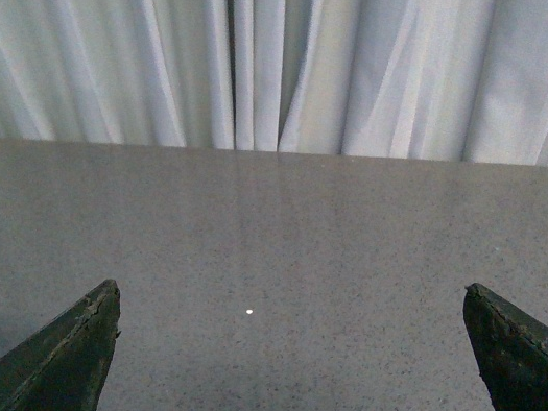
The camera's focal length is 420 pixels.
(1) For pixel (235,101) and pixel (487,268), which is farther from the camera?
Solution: pixel (235,101)
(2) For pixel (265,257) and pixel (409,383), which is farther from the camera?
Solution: pixel (265,257)
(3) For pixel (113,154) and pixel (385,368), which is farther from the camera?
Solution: pixel (113,154)
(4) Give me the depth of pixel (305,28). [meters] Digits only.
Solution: 0.57
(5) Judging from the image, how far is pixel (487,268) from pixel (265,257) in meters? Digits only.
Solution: 0.24
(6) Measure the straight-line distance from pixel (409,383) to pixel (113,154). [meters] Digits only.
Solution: 0.58
